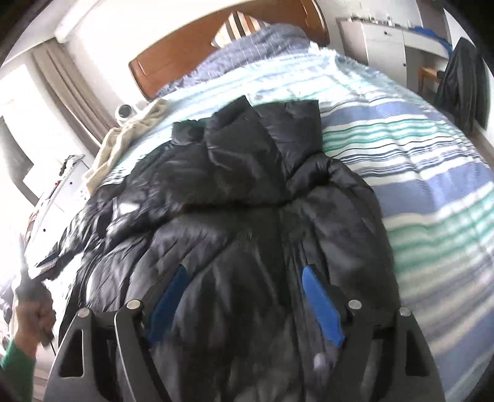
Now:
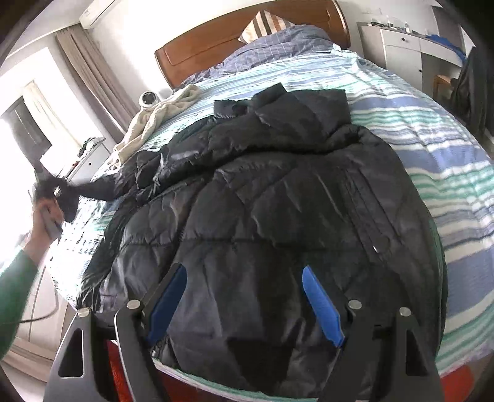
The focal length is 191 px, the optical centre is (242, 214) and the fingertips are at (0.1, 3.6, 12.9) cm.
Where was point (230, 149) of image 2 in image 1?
[166, 208]
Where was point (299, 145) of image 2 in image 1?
[246, 201]
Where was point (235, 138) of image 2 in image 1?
[174, 190]
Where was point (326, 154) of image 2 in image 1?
[283, 207]
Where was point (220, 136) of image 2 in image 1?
[161, 184]
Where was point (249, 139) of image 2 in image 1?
[190, 191]
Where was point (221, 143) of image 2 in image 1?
[158, 198]
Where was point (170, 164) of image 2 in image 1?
[117, 218]
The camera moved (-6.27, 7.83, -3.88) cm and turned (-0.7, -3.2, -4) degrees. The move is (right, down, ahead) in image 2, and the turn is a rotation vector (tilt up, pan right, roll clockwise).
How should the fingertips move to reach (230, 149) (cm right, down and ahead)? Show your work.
In image 1: (166, 208)
Lens distortion: small
Corrected for the turn = (166, 208) rotated by (0.7, 3.2, 4) degrees = (179, 201)
Parallax in y = 201 - 149 = 52 px
Pixels from centre = 201 - 214 = -13 px
Depth = (focal length × move down - pixels from centre × move ahead) / parallax = (191 × 7.83 - (-13) × (-3.88)) / 52 = (1495.53 - 50.44) / 52 = 1445.09 / 52 = 27.8 cm
Right of the camera ≈ -1.8 cm
Down from the camera ≈ -9.8 cm
Offset = (right, down, depth) - fingertips = (-1.8, -9.8, 27.8) - (0.1, 3.6, 12.9) = (-1.9, -13.4, 14.9) cm
Is that point where the fingertips would close? no
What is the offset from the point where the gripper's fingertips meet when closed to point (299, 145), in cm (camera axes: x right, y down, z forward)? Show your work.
In image 1: (246, 201)
Lens distortion: too large to triangulate
Depth by eye ≈ 24.9 cm
Right of the camera ≈ 8.0 cm
Down from the camera ≈ -9.6 cm
Offset = (right, down, depth) - fingertips = (8.0, -9.6, 24.9) - (0.1, 3.6, 12.9) = (7.9, -13.2, 12.0) cm
Is that point where the fingertips would close? no
